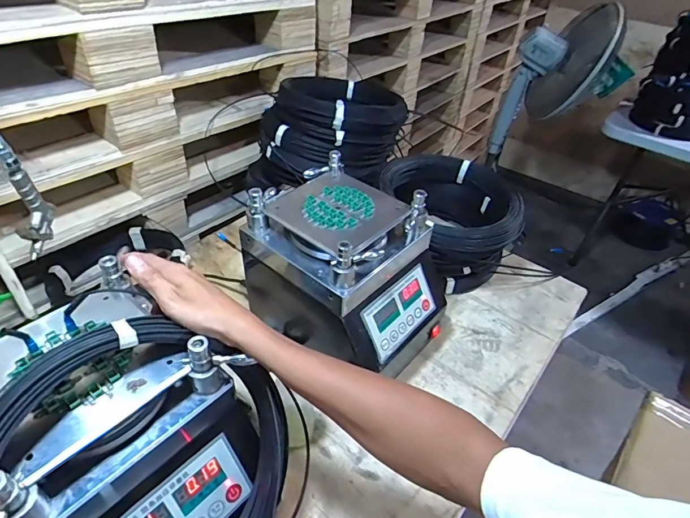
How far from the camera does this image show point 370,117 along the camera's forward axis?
89.4 cm

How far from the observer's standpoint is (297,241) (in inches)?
24.95

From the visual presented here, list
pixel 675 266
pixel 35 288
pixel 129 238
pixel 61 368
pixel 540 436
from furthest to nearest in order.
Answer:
pixel 675 266
pixel 540 436
pixel 129 238
pixel 35 288
pixel 61 368

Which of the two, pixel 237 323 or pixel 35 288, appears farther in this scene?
pixel 35 288

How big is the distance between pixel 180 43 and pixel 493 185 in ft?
2.667

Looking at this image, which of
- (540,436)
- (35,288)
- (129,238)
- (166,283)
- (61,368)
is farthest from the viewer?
(540,436)

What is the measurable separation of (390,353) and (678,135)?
1.970 metres

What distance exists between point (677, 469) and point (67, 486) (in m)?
0.993

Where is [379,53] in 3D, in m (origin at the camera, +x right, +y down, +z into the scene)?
(0.126, -0.756, 1.578)

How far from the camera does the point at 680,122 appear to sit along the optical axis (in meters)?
1.835

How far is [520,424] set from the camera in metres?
1.537

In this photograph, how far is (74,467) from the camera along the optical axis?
1.247 feet

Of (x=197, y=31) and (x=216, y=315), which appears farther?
(x=197, y=31)

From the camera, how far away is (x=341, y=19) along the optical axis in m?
1.163

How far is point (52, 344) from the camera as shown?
44.1cm

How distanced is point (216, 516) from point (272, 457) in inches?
3.22

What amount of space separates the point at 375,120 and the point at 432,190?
0.283 meters

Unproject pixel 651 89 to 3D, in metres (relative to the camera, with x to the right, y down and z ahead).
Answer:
(1.127, -0.624, 1.577)

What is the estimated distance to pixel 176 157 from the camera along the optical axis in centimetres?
98.8

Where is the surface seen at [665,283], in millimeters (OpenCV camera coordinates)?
(1667, 125, 2232)

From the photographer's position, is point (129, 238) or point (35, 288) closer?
point (35, 288)

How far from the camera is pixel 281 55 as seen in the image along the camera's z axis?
109.5 cm

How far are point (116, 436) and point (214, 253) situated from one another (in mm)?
618
